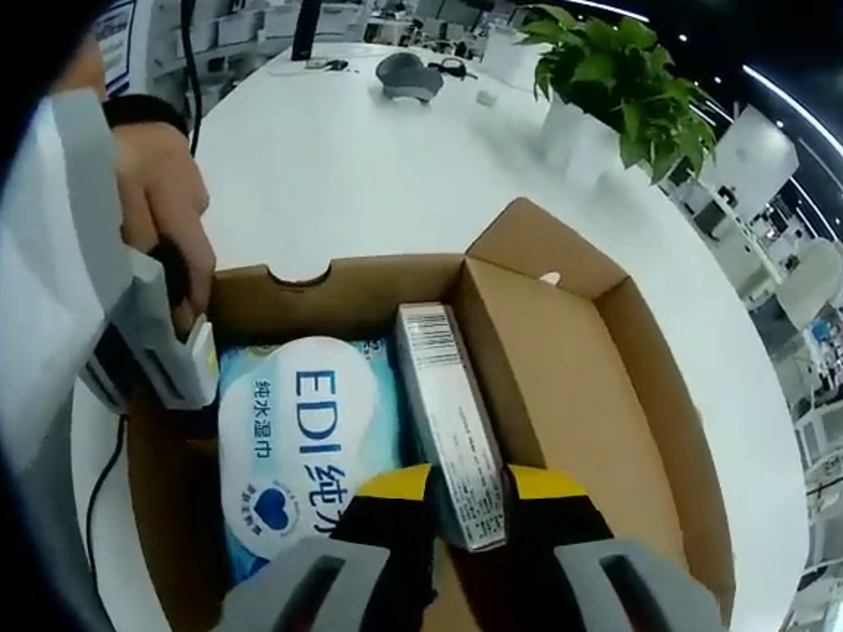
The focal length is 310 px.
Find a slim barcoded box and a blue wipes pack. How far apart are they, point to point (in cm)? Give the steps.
Slim barcoded box: at (447, 409), depth ≈ 12.5 cm
Blue wipes pack: at (308, 406), depth ≈ 11.1 cm
Offset in the image plane ≈ 5.6 cm
Depth offset = 12.5 - 11.1 = 1.4 cm
Total distance = √(offset in the image plane² + depth offset²) = √(5.6² + 1.4²) = 5.8 cm
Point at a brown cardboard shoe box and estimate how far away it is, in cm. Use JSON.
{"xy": [581, 384], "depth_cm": 14.9}
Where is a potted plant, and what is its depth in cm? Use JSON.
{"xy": [591, 81], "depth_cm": 26.9}
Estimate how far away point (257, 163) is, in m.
0.26
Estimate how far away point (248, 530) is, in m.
0.08
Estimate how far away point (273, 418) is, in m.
0.10
